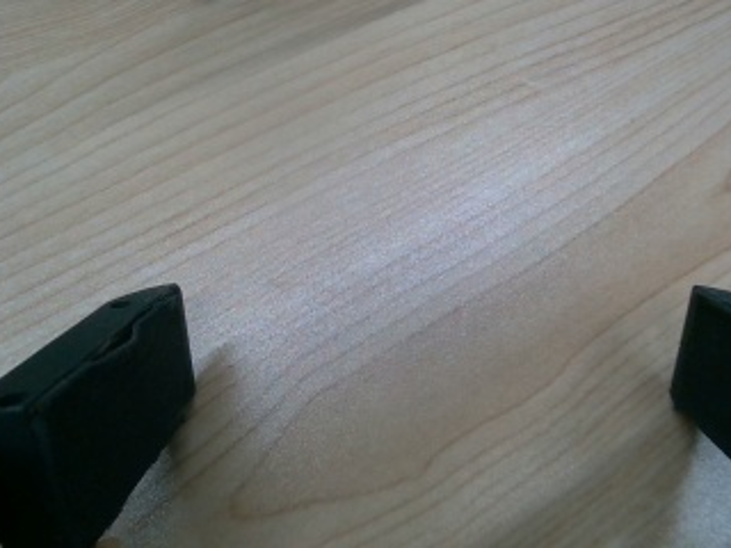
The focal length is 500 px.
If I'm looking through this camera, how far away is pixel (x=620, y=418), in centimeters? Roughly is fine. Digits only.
9
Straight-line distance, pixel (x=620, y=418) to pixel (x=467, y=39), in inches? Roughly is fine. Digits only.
4
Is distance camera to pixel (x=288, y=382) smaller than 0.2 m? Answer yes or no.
yes
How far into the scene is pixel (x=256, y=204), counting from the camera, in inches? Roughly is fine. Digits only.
5
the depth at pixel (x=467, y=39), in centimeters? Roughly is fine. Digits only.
14
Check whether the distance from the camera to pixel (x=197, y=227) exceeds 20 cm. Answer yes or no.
no
